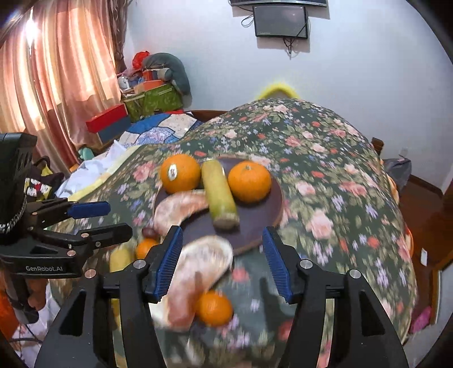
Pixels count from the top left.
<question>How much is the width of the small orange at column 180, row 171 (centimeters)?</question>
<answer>6.3</answer>
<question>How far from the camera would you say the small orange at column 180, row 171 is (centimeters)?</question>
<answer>25.0</answer>
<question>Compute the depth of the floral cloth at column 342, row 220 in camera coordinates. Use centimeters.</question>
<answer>21.3</answer>
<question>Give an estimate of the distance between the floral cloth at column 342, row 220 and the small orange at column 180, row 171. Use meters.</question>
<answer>0.253</answer>
